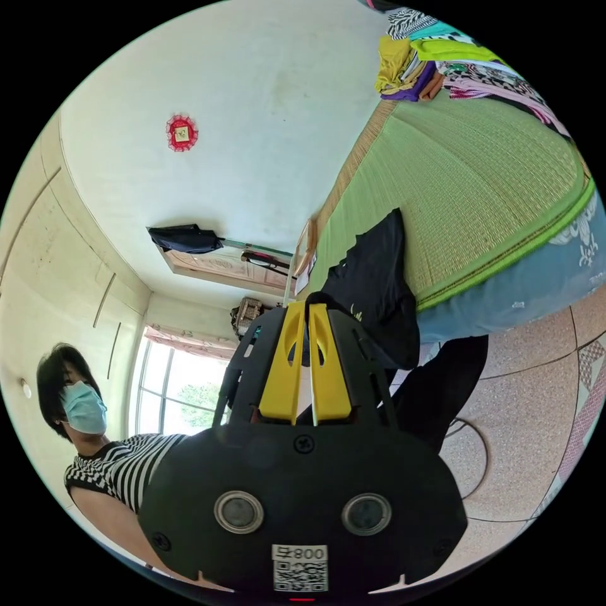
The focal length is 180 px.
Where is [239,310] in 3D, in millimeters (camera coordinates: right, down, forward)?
(-1105, 72, 2831)

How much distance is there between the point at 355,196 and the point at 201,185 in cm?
122.6

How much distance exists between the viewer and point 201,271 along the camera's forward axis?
98.07 inches

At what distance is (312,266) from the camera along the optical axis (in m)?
1.20

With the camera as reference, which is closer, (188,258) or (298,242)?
(298,242)

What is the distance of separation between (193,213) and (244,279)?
4.440ft

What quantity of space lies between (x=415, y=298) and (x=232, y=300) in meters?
3.24

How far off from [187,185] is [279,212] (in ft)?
2.77

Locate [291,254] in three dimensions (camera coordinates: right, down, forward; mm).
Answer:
(-153, -549, 1827)

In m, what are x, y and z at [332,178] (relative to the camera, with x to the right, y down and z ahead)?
(0.189, -0.880, 1.029)

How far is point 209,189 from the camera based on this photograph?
1124 mm

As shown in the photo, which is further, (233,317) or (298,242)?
(233,317)

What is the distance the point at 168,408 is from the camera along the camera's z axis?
9.066ft

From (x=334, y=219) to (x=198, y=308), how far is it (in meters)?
3.47

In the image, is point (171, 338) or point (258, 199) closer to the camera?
point (258, 199)

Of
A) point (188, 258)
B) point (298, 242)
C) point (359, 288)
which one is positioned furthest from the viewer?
point (188, 258)

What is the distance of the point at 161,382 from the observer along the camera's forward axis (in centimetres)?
289.5

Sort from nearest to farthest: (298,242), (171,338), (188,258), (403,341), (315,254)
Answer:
1. (403,341)
2. (315,254)
3. (298,242)
4. (188,258)
5. (171,338)

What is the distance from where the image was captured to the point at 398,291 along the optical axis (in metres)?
0.32

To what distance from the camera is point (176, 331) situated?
304.2 centimetres

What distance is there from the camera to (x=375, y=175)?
1.813ft

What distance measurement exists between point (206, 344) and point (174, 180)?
9.595ft

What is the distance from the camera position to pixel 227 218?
1.42 meters
